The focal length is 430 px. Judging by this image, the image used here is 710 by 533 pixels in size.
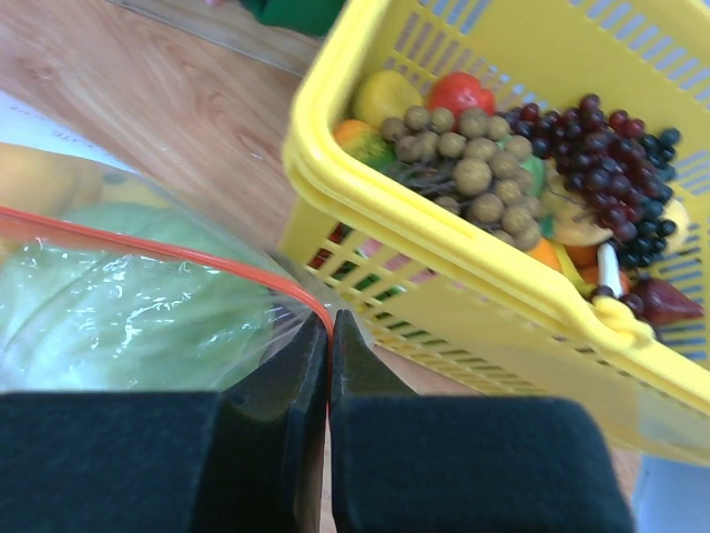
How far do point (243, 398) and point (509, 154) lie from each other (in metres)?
0.30

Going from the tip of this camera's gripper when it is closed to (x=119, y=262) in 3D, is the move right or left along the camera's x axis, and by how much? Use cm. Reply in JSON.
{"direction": "left", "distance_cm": 8.2}

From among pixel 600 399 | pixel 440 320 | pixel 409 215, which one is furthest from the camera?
pixel 600 399

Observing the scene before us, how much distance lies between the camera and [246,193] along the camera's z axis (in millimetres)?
388

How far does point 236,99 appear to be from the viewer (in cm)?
41.4

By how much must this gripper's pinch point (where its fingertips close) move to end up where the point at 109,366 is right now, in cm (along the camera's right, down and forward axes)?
(-8.3, 1.9, 0.9)

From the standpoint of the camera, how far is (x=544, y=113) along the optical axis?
421 mm

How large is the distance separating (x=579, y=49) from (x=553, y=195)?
129 millimetres

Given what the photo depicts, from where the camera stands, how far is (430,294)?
22.7 cm

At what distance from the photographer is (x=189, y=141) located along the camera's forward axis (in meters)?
0.38

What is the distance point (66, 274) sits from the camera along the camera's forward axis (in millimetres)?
160

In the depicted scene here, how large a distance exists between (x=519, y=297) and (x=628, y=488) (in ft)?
1.46

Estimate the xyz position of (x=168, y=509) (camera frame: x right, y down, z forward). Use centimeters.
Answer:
(-1.2, 1.6, 2.8)

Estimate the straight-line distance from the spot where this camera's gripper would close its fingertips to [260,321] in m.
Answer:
0.03

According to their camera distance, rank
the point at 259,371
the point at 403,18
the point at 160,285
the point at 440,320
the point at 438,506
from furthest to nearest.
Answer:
the point at 403,18 > the point at 440,320 > the point at 160,285 > the point at 259,371 > the point at 438,506

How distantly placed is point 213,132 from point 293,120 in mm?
284

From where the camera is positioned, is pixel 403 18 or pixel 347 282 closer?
pixel 347 282

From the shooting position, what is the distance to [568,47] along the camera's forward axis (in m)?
0.37

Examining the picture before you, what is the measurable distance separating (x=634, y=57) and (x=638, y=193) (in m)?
0.12

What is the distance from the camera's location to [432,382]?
1.323 feet

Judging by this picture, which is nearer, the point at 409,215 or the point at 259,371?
the point at 259,371

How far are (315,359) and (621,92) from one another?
428mm

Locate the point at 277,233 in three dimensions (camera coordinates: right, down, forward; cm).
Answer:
(-6.6, -2.7, 38.7)

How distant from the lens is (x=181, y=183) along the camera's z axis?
0.37 meters

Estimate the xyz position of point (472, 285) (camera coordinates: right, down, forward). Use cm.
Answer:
(4.7, 0.9, 16.9)

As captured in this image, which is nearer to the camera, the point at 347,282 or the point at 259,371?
the point at 259,371

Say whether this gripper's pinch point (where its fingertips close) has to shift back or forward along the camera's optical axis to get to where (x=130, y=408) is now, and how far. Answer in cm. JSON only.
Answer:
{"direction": "back", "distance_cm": 11.6}
